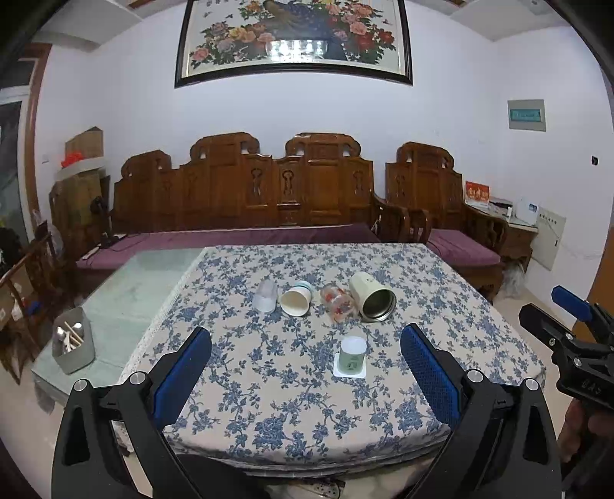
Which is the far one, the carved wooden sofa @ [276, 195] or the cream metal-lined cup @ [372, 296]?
the carved wooden sofa
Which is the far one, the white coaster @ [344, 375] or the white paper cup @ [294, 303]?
the white paper cup
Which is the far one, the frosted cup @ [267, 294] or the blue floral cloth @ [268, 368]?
the frosted cup
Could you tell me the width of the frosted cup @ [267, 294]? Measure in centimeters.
5.8 cm
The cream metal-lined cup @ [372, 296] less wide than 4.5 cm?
nope
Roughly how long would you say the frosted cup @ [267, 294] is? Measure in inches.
3.6 in
